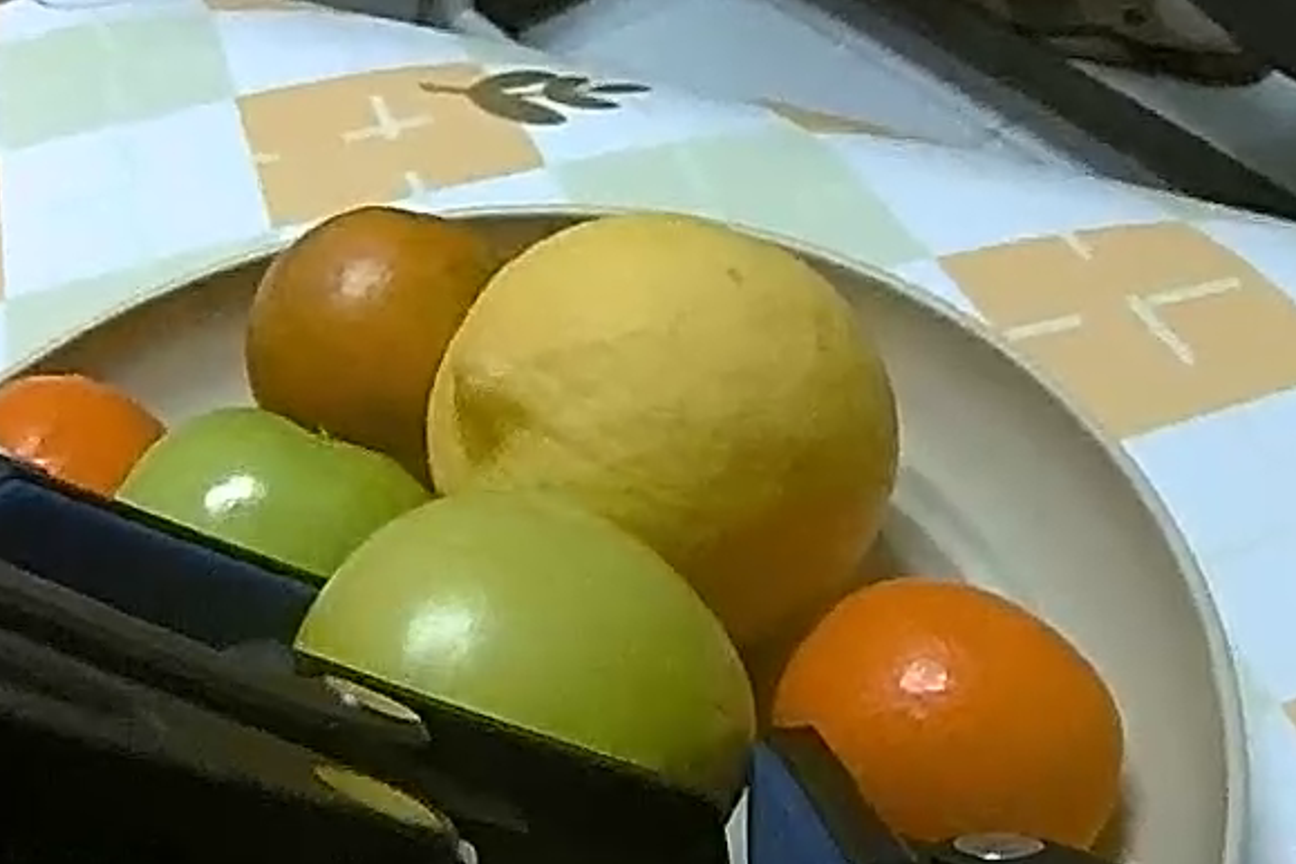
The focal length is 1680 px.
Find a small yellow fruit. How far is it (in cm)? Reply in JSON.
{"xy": [652, 368], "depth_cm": 19.2}
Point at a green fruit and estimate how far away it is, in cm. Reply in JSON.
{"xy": [529, 612], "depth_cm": 14.2}
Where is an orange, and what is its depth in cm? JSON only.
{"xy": [950, 701], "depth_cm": 18.1}
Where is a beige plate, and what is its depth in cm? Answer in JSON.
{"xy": [1012, 500], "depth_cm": 22.3}
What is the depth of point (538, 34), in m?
1.307
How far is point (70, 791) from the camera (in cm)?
7.1
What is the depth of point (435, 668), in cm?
14.0
